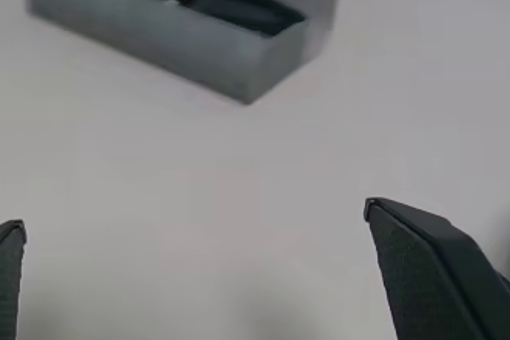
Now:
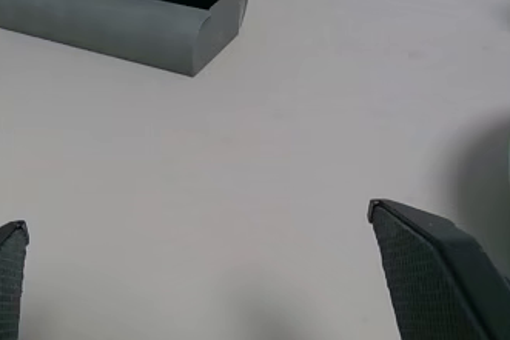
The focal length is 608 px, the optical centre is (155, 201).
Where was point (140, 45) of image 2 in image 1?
[200, 66]
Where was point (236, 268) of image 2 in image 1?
[255, 319]
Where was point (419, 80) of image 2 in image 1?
[489, 141]
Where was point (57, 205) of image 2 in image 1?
[86, 223]
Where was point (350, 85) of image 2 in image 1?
[413, 136]
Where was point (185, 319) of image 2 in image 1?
out of view
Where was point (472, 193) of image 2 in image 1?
out of view
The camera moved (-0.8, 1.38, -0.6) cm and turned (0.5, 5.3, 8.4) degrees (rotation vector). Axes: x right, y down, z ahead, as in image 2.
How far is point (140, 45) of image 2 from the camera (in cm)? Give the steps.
In image 1: (200, 66)
Lens distortion: small
Without the rotation = (200, 66) rotated by (-0.5, -5.3, -8.4) degrees = (124, 71)
Parallax in y = 71 - 45 = 26 px
Pixels from centre = 71 - 201 = -130 px
Depth = (focal length * move down - pixels from centre * move ahead) / parallax = (608 * 1.38 - (-130) * (-0.6)) / 26 = (839.04 - 78) / 26 = 761.04 / 26 = 29.3 cm
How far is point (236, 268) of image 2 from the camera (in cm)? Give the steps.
In image 1: (255, 319)
Lens distortion: small
Without the rotation = (255, 319) rotated by (-0.5, -5.3, -8.4) degrees = (215, 311)
Parallax in y = 311 - 268 = 43 px
Pixels from centre = 311 - 201 = 110 px
Depth = (focal length * move down - pixels from centre * move ahead) / parallax = (608 * 1.38 - 110 * (-0.6)) / 43 = (839.04 - (-66)) / 43 = 905.04 / 43 = 21.0 cm
